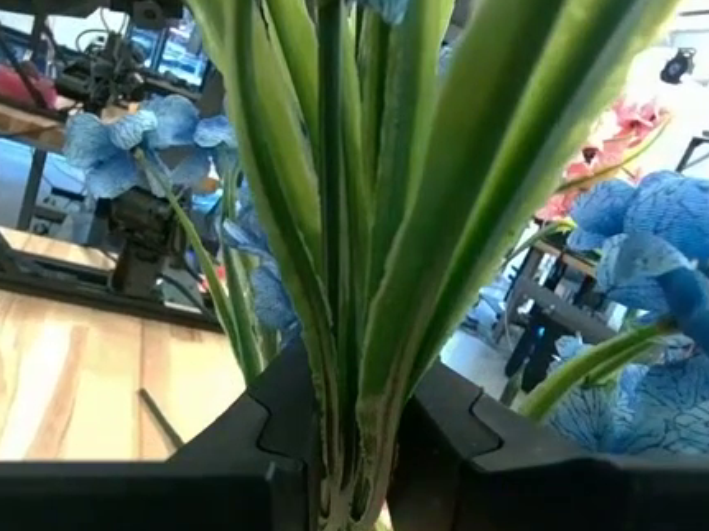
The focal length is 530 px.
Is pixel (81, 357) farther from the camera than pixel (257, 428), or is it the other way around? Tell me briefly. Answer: Pixel (81, 357) is farther.
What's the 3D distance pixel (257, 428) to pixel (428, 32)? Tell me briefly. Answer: Approximately 0.053 m.
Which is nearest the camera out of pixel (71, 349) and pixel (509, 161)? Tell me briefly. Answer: Pixel (509, 161) is the nearer one.
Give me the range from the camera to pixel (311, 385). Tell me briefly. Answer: That's 0.078 m.
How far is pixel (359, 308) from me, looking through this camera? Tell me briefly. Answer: Close to 0.080 m.
